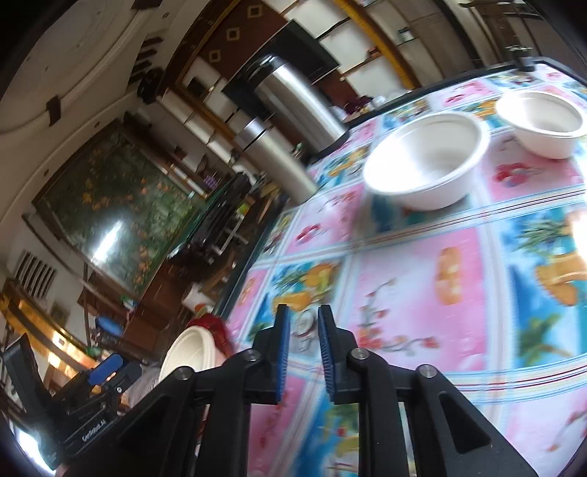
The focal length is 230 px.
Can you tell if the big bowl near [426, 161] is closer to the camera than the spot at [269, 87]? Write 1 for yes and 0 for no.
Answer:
1
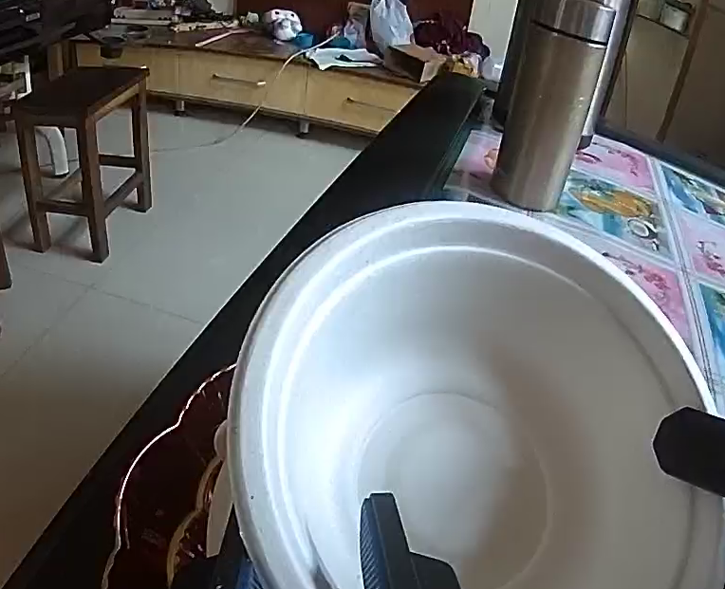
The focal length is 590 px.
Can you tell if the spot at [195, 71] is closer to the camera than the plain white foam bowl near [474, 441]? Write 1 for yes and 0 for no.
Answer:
0
